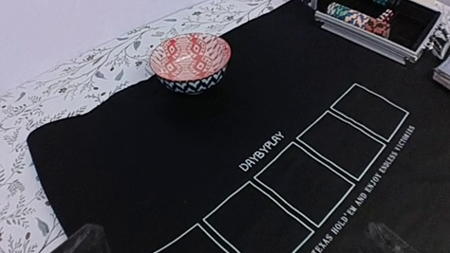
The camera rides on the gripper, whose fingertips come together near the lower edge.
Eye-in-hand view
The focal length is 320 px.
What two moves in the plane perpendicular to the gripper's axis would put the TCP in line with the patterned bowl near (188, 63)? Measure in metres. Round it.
0.07 m left, then 0.10 m down.
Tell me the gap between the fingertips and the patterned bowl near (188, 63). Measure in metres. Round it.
Approximately 0.43 m.
